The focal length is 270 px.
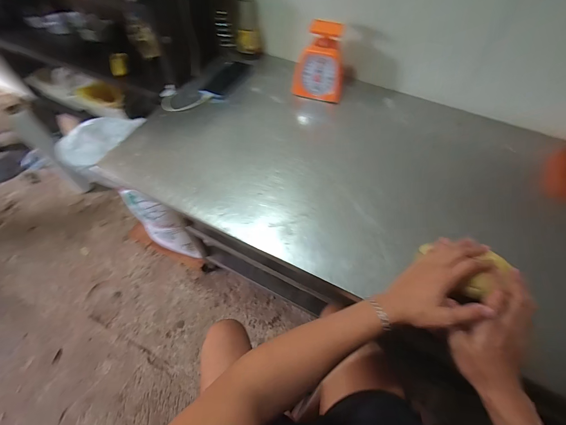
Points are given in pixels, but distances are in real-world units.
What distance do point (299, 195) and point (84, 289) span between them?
4.032 ft

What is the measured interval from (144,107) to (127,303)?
2.781 feet

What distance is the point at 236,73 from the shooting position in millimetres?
794

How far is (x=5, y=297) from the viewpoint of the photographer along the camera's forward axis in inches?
48.19

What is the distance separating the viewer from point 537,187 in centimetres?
63.9

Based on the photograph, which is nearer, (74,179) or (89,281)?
(89,281)

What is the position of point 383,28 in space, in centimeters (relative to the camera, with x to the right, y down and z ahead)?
(24.6, -44.9, 66.4)

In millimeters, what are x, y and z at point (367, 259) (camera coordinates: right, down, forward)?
(154, 86, 496)

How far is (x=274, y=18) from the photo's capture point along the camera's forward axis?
29.78 inches

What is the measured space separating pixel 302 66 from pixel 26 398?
152.3cm

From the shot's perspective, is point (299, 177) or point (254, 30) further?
point (254, 30)

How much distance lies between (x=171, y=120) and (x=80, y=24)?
29.34 inches

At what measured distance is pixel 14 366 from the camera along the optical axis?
1.09 metres

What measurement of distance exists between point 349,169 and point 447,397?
0.92 metres

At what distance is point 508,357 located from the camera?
37.5cm

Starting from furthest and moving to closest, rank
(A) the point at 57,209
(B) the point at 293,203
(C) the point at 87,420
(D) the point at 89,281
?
(A) the point at 57,209
(D) the point at 89,281
(C) the point at 87,420
(B) the point at 293,203

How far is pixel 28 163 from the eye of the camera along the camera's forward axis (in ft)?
5.12

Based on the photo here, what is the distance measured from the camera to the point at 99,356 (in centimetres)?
111.4

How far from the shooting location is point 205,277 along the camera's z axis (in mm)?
1273

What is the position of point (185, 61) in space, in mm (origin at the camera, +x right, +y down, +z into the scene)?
(-285, -438, 790)

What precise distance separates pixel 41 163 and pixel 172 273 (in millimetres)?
1069

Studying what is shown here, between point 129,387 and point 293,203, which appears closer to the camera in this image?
point 293,203

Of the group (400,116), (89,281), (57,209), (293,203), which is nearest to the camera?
(293,203)
